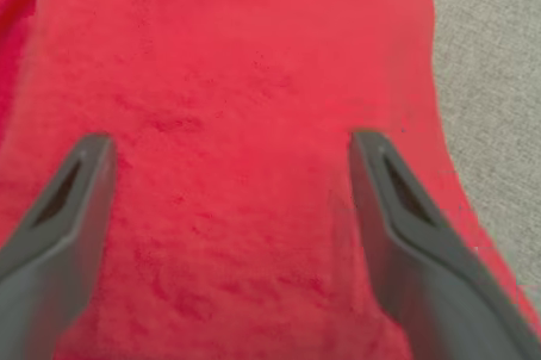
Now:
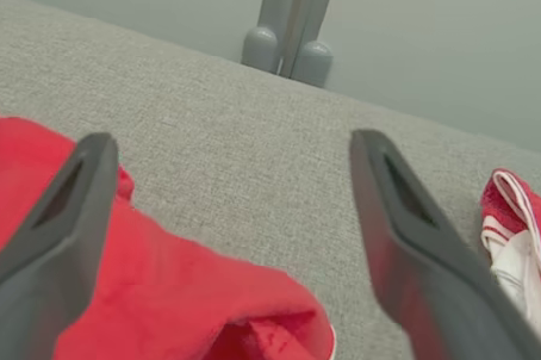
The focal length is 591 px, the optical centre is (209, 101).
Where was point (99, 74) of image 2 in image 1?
out of view
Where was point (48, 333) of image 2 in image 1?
on the gripper
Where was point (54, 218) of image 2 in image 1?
on the gripper
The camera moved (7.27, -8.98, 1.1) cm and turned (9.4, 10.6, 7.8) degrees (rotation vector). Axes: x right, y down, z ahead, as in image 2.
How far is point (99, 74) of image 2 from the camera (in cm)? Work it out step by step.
In image 1: out of view, so can't triangulate
Depth ≈ 37.8 cm
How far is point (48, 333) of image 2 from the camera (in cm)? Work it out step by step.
In image 1: it moves with the camera, so can't triangulate
Depth ≈ 7.8 cm
